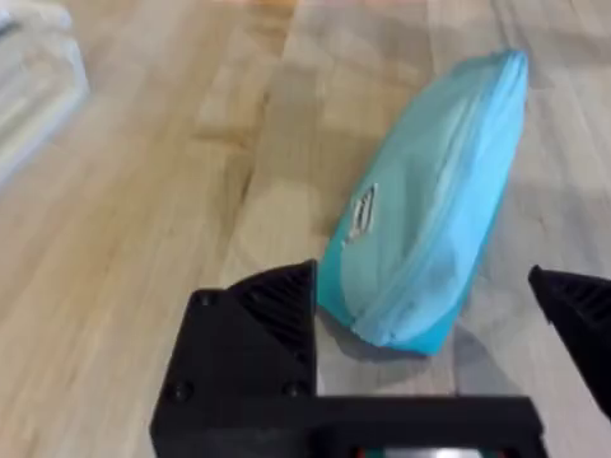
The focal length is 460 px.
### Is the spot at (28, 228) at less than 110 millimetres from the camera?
nope

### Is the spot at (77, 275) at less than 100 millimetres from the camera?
nope

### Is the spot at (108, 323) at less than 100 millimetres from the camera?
nope

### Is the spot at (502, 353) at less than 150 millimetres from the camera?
nope

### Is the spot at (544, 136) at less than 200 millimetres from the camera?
nope

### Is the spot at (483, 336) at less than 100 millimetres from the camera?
nope

